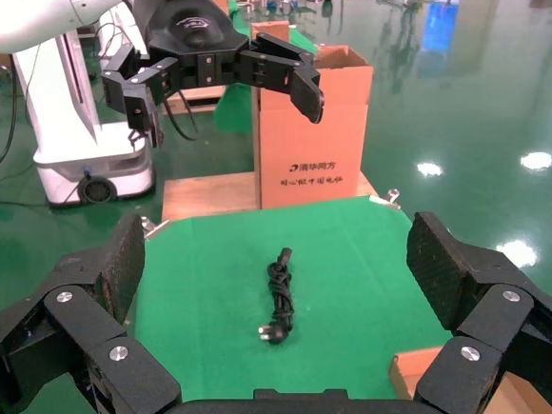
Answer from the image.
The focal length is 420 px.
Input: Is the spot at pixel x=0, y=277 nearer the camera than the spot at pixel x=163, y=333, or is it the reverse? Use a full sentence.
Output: The nearer to the camera, of the spot at pixel x=0, y=277 and the spot at pixel x=163, y=333, is the spot at pixel x=163, y=333.
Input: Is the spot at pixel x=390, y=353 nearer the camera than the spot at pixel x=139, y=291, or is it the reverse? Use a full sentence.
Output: The nearer to the camera, of the spot at pixel x=390, y=353 and the spot at pixel x=139, y=291, is the spot at pixel x=390, y=353.
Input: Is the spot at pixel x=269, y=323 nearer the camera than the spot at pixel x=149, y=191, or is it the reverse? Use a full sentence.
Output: The nearer to the camera, of the spot at pixel x=269, y=323 and the spot at pixel x=149, y=191, is the spot at pixel x=269, y=323.
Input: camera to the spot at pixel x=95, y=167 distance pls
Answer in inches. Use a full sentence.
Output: Along the camera's viewing axis, the spot at pixel x=95, y=167 is 74.8 inches out.
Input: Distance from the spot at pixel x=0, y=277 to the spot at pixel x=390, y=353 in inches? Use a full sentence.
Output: The distance from the spot at pixel x=390, y=353 to the spot at pixel x=0, y=277 is 61.2 inches.
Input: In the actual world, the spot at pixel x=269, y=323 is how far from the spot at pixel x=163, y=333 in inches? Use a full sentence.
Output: Taking depth into account, the spot at pixel x=269, y=323 and the spot at pixel x=163, y=333 are 7.1 inches apart.
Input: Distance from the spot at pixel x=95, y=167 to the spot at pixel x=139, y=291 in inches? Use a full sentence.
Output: The distance separating the spot at pixel x=139, y=291 and the spot at pixel x=95, y=167 is roughly 52.4 inches.
